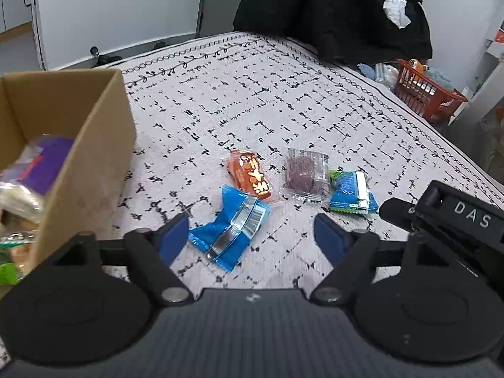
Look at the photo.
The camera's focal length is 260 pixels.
Input: A robot computes the horizontal offset from the dark round cake to the blue packet at (229, 230) in image pixels, with x increasing rightward. Is that offset negative or positive?
A: negative B: positive
Output: A
Input: If the image is turned a quarter turn counterclockwise, does the blue packet at (229, 230) end up higher or lower than the dark round cake?
A: higher B: lower
Output: B
Input: If you traced a finger across the picture starting from its left side, would it hit the blue-and-green packet at (350, 194) after the orange packet at (251, 177)?
A: yes B: no
Output: A
Input: To pan the camera from the blue-and-green packet at (350, 194) toward the orange packet at (251, 177), which way should it turn, left or right?
A: left B: right
Output: A
